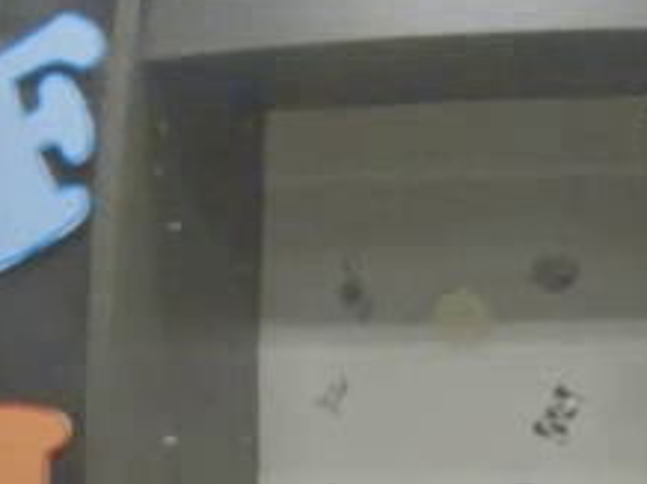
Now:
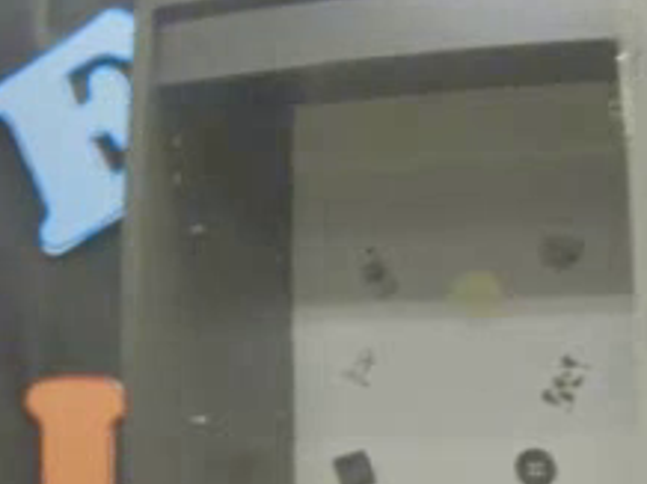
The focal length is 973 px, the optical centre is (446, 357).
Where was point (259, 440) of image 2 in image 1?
[217, 475]
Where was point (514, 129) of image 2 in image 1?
[505, 142]
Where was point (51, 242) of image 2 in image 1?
out of view
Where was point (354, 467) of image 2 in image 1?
out of view
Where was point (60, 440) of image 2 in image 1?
out of view
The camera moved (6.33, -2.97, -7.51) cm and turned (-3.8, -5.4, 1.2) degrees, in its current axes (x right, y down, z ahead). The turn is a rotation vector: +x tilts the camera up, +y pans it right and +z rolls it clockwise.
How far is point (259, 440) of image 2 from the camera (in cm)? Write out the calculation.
Match in image 1: (217, 475)
Lens distortion: too large to triangulate
Depth ≈ 84.9 cm
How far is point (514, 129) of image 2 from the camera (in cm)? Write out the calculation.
Match in image 1: (505, 142)
Lens distortion: too large to triangulate
Depth ≈ 90.2 cm
